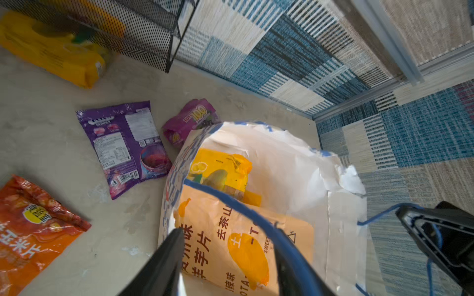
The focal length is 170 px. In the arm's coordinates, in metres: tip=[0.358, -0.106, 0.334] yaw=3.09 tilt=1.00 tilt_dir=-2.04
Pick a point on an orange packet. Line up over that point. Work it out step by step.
Orange packet: pixel (40, 227)
Going straight down, the gripper lands at: (142, 225)
Gap right in the picture: about -0.143 m
Gap up in the picture: about 0.000 m
Picture right, in the arm's axes = (cos(yaw), sin(yaw)) = (cos(3.09), sin(3.09)) = (-0.999, 0.052)
Picture up, in the arm's axes = (-sin(yaw), cos(yaw)) = (-0.052, -0.999)
Move = gap right * picture right + gap up * picture up = -0.143 * (-0.999, 0.052) + 0.000 * (-0.052, -0.999) = (0.143, -0.007) m
Target = tip + move = (0.358, -0.106) + (0.143, -0.007) = (0.501, -0.113) m
Length of the move = sqrt(0.143^2 + (-0.007)^2) = 0.143 m
Lined up before the move (within 0.02 m)? 0.143 >= 0.02, so no
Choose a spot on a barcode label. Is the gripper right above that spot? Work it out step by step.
Barcode label: pixel (132, 175)
Going straight down, the gripper lands at: (142, 225)
Gap right in the picture: about -0.039 m
Gap up in the picture: about 0.087 m
Picture right, in the arm's axes = (cos(yaw), sin(yaw)) = (cos(3.09), sin(3.09)) = (-0.999, 0.052)
Picture up, in the arm's axes = (-sin(yaw), cos(yaw)) = (-0.052, -0.999)
Move = gap right * picture right + gap up * picture up = -0.039 * (-0.999, 0.052) + 0.087 * (-0.052, -0.999) = (0.034, -0.089) m
Target = tip + move = (0.358, -0.106) + (0.034, -0.089) = (0.392, -0.195) m
Length of the move = sqrt(0.034^2 + (-0.089)^2) = 0.095 m
Lined up (within 0.02 m)? 0.095 >= 0.02, so no
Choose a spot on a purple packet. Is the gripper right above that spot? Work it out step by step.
Purple packet: pixel (119, 127)
Going straight down, the gripper lands at: (142, 225)
Gap right in the picture: about -0.080 m
Gap up in the picture: about 0.174 m
Picture right, in the arm's axes = (cos(yaw), sin(yaw)) = (cos(3.09), sin(3.09)) = (-0.999, 0.052)
Picture up, in the arm's axes = (-sin(yaw), cos(yaw)) = (-0.052, -0.999)
Move = gap right * picture right + gap up * picture up = -0.080 * (-0.999, 0.052) + 0.174 * (-0.052, -0.999) = (0.071, -0.178) m
Target = tip + move = (0.358, -0.106) + (0.071, -0.178) = (0.429, -0.284) m
Length of the move = sqrt(0.071^2 + (-0.178)^2) = 0.192 m
Lined up (within 0.02 m)? 0.192 >= 0.02, so no
